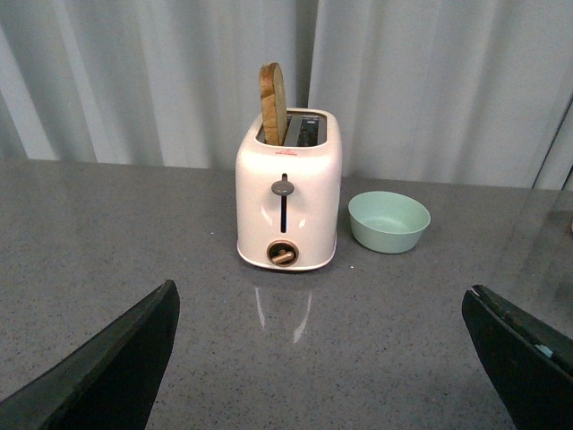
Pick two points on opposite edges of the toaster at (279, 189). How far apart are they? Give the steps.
Real span ≈ 12.1 cm
Opposite edges: (235, 189), (339, 189)
Span in pixels = 339 − 235 = 104 px
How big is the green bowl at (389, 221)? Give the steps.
Real span ≈ 11.1 cm
Opposite edges: (351, 222), (429, 222)
Span in pixels = 429 − 351 = 78 px
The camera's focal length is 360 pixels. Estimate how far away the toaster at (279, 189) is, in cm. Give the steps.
Depth = focal length × real span / span in pixels = 360 × 12.1 / 104 = 41.9 cm
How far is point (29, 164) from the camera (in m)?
0.769
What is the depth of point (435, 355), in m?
0.370
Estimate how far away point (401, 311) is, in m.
0.422
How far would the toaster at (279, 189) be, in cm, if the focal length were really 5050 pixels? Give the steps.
Depth = focal length × real span / span in pixels = 5050 × 12.1 / 104 = 587.5 cm
